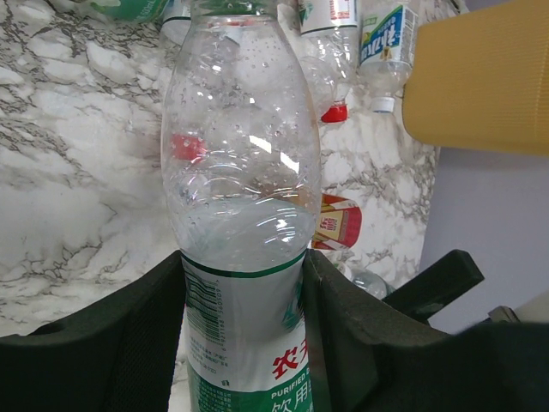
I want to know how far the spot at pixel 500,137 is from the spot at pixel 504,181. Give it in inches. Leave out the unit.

9.2

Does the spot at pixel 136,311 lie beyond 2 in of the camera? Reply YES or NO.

YES

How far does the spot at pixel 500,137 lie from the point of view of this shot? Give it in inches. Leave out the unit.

22.7

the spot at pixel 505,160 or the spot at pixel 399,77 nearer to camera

spot at pixel 399,77

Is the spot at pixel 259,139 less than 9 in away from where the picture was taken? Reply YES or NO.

YES

